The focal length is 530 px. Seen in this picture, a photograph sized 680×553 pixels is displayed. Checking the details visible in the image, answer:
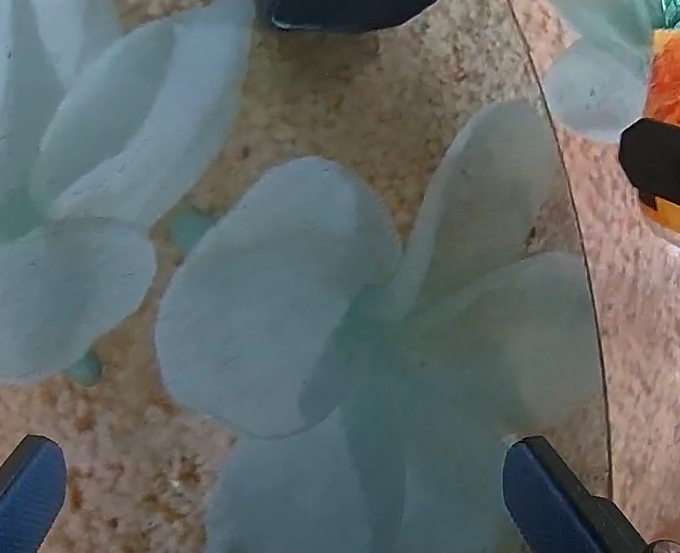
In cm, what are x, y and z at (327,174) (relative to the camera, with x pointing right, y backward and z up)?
(-0.4, -17.1, 3.4)

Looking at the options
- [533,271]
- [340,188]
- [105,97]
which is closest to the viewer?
[105,97]

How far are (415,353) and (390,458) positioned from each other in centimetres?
3.8

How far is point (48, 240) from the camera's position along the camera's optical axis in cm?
14.0

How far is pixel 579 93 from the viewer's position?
0.704 feet

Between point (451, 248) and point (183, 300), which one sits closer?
point (183, 300)

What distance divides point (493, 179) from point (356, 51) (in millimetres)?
70

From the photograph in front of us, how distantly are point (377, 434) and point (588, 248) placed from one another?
122 mm

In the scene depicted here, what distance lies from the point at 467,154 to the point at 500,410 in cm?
9.8

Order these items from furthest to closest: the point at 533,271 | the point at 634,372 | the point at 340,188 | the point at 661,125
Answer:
1. the point at 634,372
2. the point at 533,271
3. the point at 340,188
4. the point at 661,125

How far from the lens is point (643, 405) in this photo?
224mm

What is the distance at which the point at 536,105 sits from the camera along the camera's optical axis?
0.670 ft

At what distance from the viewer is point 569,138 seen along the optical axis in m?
0.210

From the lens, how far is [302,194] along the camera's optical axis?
16.8 centimetres

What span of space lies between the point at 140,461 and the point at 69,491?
0.085ft

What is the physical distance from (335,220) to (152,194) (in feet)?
0.194

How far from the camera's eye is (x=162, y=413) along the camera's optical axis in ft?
0.495

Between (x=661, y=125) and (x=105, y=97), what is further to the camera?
(x=105, y=97)

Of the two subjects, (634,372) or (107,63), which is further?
(634,372)

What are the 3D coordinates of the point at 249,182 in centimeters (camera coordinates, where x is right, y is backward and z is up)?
(-2.8, -16.2, 3.0)

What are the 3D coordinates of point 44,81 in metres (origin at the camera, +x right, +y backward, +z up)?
(-0.093, -0.140, 0.064)

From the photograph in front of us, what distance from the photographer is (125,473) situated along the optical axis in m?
0.146

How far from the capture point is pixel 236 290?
160 millimetres
